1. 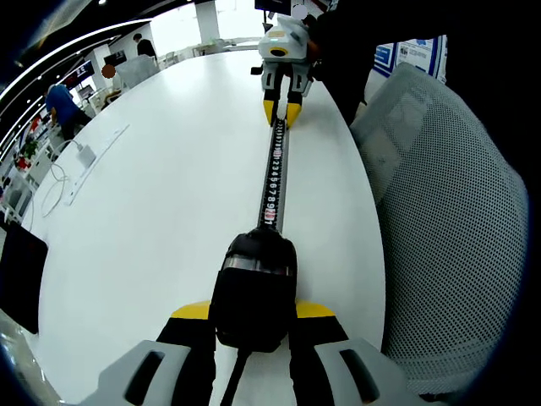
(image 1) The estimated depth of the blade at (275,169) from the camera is 24.0 centimetres.
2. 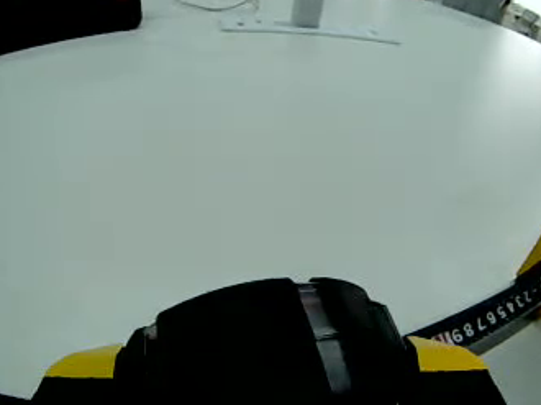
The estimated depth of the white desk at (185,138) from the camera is 25.5 centimetres.
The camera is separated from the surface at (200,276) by 17.7 centimetres.
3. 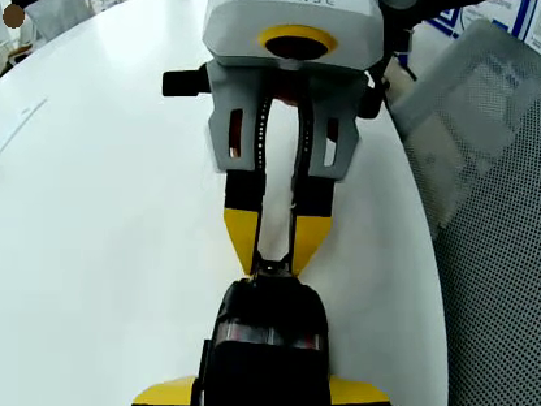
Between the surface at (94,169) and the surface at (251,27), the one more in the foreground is the surface at (251,27).
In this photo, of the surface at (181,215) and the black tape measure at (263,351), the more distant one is the surface at (181,215).
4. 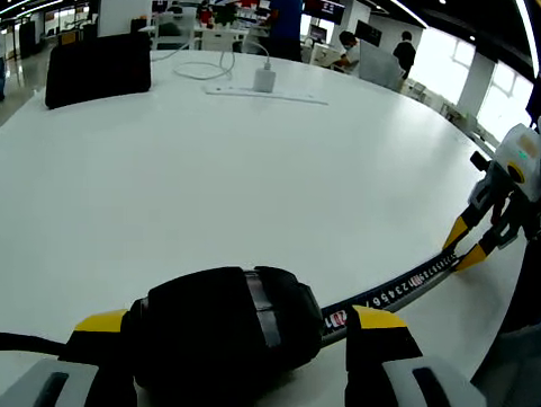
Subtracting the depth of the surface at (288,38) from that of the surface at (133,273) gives -223.0 centimetres.
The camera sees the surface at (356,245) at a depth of 22.2 centimetres.
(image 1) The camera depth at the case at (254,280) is 8.3 centimetres.
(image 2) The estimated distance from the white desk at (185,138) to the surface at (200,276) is 11.9 centimetres.
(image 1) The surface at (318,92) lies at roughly 41.9 centimetres from the camera.
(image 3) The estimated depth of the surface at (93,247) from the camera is 19.3 centimetres.
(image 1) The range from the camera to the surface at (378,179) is 24.8 centimetres.
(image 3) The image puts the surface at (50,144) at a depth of 28.2 centimetres.
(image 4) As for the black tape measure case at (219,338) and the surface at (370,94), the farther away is the surface at (370,94).
